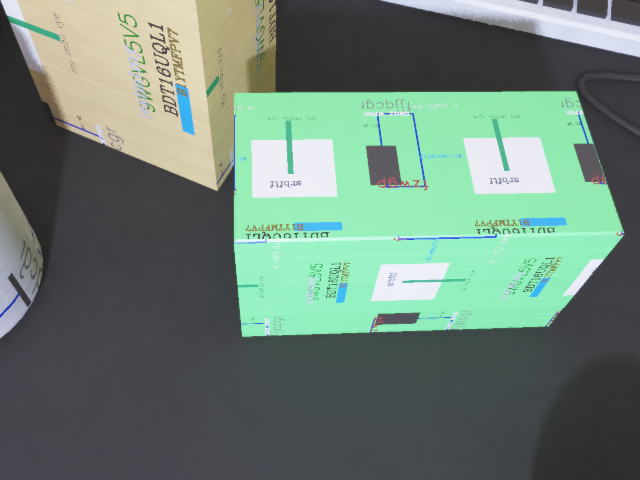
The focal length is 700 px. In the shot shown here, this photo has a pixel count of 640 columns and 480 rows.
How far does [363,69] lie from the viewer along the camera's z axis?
0.374m

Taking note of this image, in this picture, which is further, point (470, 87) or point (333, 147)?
point (470, 87)

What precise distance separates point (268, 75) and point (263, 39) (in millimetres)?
27

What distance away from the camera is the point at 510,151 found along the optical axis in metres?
0.250

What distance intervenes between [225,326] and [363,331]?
0.058 metres

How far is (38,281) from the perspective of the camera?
11.36 inches

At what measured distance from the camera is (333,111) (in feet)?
0.836

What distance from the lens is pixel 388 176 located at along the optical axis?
241 mm

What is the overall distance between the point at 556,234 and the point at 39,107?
25.5 cm

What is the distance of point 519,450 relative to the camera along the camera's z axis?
27.2 centimetres

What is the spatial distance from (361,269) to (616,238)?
88mm

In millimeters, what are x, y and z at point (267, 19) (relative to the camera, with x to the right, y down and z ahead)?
(-23, -95, 301)

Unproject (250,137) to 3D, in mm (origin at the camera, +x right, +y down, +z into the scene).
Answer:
(-25, -36, 246)

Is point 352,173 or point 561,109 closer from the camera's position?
point 352,173

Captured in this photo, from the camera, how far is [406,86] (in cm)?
36.9

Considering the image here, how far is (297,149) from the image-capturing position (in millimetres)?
245

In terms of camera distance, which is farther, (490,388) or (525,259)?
(490,388)

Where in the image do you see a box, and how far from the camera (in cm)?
(414, 210), 23.4 cm
